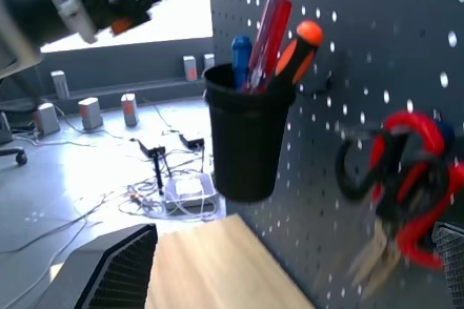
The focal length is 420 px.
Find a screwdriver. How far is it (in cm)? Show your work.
Position in the image: (297, 58)
Endpoints: (280, 88), (316, 23)
Size in the image = sqrt((316 - 280)^2 + (88 - 23)^2) = 74 px
Real size: about 5.3 cm
Distance = focal length * real size / size in the image = 420 * 5.3 / 74 = 30.1 cm
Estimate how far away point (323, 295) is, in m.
0.47
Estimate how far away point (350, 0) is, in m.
0.30
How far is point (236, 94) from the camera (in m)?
0.32
